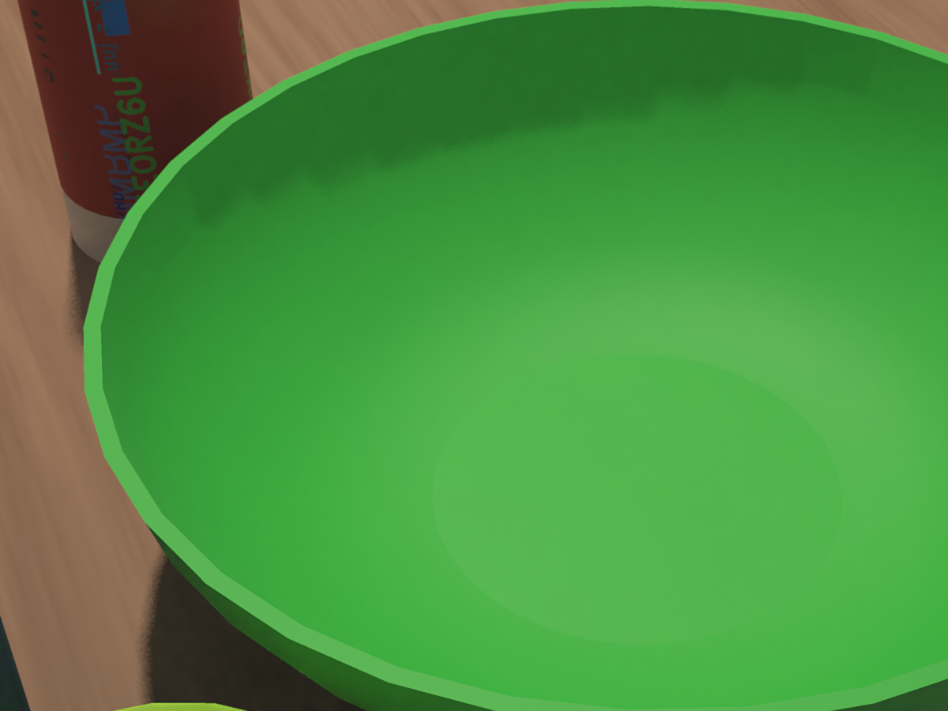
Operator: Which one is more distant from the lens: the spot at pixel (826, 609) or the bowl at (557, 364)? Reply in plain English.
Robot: Comparing the spot at pixel (826, 609) with the bowl at (557, 364), the object at greater depth is the bowl at (557, 364).
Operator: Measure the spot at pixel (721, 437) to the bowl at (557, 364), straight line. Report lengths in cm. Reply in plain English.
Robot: A straight line from the spot at pixel (721, 437) to the bowl at (557, 364) would be 4.0cm long.
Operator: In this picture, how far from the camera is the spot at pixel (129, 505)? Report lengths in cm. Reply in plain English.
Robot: Seen from the camera, the spot at pixel (129, 505) lies at a depth of 36.1cm.
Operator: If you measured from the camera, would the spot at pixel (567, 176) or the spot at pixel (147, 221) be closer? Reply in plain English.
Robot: Looking at the spot at pixel (567, 176) and the spot at pixel (147, 221), the camera sits closer to the spot at pixel (147, 221).
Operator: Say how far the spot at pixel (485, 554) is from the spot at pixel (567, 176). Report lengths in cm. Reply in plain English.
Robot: Going straight from the spot at pixel (485, 554) to the spot at pixel (567, 176) covers 9.8cm.
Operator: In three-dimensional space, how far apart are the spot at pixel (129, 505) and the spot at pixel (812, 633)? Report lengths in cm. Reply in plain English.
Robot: The distance separating the spot at pixel (129, 505) and the spot at pixel (812, 633) is roughly 13.6cm.
